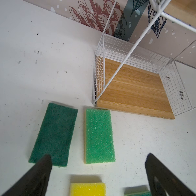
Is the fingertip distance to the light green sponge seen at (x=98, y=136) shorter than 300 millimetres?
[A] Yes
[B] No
[A] Yes

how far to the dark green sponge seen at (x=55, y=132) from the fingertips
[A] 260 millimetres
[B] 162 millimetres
[B] 162 millimetres

